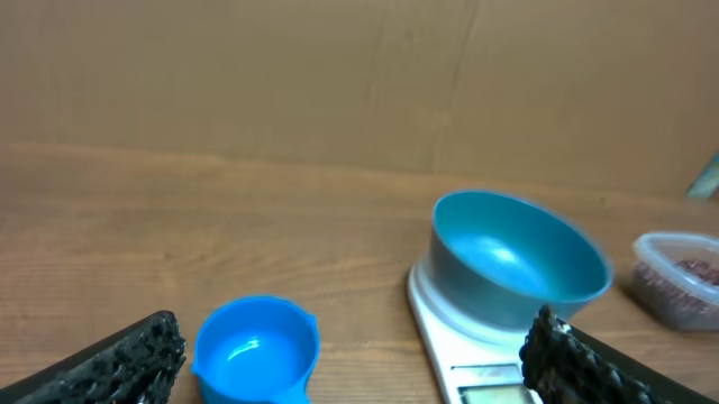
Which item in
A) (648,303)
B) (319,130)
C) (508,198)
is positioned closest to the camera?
(508,198)

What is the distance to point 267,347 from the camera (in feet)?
1.003

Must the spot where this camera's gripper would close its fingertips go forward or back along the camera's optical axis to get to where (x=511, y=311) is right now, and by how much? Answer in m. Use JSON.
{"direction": "forward", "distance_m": 0.209}

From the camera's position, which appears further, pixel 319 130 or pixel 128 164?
pixel 319 130

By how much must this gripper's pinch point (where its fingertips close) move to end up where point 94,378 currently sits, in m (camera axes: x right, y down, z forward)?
(-0.048, -0.001, -0.029)

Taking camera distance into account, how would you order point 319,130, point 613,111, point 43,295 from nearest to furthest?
point 43,295
point 319,130
point 613,111

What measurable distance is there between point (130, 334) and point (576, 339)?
0.096m

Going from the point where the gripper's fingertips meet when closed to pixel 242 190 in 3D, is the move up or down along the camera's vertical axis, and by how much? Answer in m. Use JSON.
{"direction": "up", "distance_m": 0.052}

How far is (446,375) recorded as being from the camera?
0.991 ft

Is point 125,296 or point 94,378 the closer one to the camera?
point 94,378

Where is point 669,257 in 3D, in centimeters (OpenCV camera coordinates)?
(42.6, 7.6, 49.9)

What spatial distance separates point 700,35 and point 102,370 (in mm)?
948

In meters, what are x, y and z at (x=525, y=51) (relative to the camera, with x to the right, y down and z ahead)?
(0.277, -0.256, 0.611)

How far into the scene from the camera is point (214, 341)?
27.8 centimetres

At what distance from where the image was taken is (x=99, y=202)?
0.439 m

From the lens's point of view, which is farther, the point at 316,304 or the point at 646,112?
the point at 646,112

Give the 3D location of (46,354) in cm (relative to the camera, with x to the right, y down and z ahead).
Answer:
(-23.8, 11.5, 27.4)

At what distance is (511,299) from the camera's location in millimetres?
295

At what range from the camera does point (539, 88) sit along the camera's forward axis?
651 millimetres

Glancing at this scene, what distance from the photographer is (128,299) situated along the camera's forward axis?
33.0 centimetres

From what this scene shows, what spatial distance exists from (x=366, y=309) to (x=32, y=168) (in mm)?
472

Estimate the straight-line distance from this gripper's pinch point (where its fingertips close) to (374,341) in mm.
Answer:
266

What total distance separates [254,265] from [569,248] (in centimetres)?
33.7

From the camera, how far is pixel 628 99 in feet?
2.287

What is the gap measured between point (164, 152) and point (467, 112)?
0.514 metres

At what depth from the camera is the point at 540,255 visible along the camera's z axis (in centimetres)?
40.8

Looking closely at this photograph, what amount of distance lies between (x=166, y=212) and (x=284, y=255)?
161 mm
